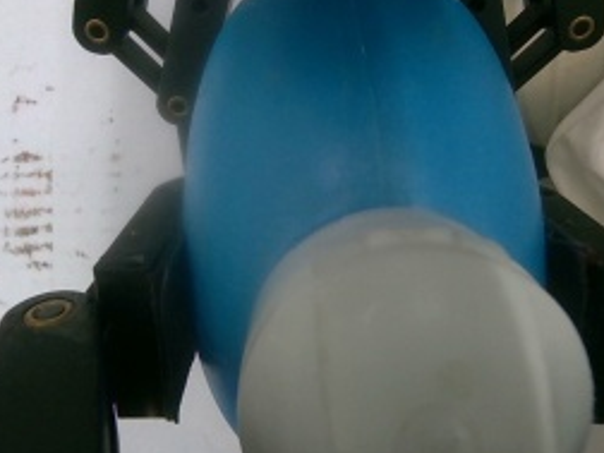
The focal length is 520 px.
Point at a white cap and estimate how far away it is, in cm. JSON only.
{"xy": [418, 365], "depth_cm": 4.8}
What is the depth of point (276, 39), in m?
0.071
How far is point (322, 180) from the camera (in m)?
0.063
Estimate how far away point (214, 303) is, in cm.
7.2
